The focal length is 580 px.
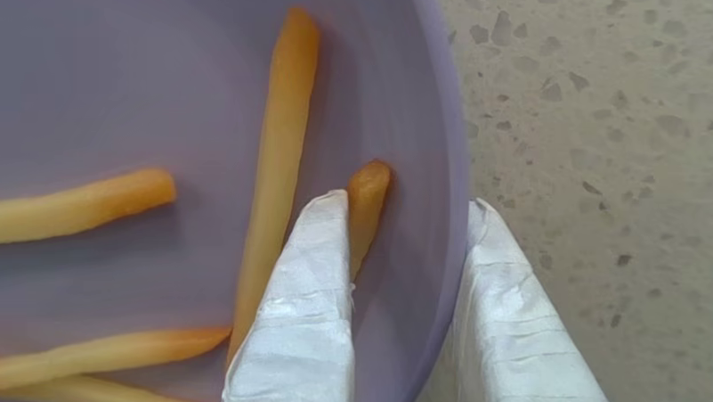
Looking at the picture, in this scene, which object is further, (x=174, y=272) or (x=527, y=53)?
(x=174, y=272)

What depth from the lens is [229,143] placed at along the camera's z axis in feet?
0.44

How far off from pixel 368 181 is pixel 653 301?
3.04 inches

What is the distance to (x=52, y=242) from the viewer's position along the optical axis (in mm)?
150

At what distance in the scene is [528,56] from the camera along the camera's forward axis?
11.7 centimetres

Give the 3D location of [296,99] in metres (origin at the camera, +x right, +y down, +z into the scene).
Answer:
(-0.013, -0.021, 0.124)

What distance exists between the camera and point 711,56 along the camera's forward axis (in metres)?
0.12

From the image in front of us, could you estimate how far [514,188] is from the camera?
0.13m

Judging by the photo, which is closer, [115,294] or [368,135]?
[368,135]

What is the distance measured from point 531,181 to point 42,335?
0.14 metres

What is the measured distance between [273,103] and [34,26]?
0.185 feet

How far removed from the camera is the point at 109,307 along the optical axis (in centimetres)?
15.5

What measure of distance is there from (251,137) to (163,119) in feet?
0.07

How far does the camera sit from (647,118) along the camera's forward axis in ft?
0.40

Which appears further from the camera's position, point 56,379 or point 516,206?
point 56,379

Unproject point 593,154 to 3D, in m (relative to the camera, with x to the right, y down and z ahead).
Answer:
(0.050, -0.010, 0.125)

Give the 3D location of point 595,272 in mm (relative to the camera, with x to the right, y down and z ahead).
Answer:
(57, 17, 138)

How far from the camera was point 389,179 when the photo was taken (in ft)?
0.41

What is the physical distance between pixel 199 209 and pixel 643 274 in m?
0.11

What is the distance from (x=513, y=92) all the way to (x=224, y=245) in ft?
0.25

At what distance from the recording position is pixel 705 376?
0.15 meters
